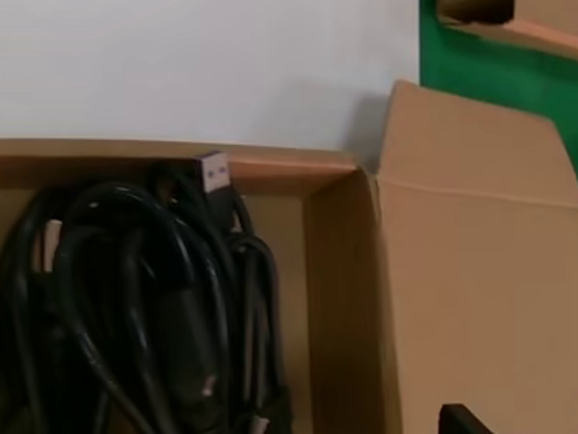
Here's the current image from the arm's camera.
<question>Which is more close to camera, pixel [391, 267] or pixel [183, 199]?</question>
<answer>pixel [183, 199]</answer>
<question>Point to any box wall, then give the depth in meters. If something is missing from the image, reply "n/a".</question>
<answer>[339, 316], 0.273 m</answer>
